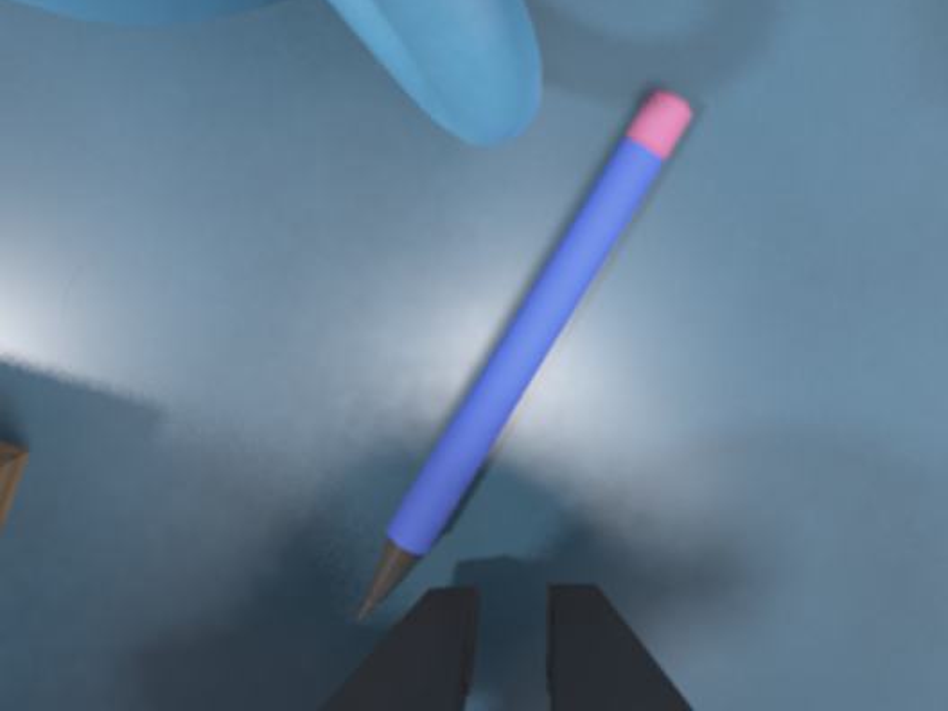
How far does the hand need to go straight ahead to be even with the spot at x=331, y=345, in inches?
approximately 0.7 in
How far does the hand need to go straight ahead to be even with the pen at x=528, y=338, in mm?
approximately 15 mm
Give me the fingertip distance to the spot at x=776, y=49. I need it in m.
approximately 0.097 m
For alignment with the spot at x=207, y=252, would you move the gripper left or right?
left
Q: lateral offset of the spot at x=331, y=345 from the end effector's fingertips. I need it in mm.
left: 28 mm
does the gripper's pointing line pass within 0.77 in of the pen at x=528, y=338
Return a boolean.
false
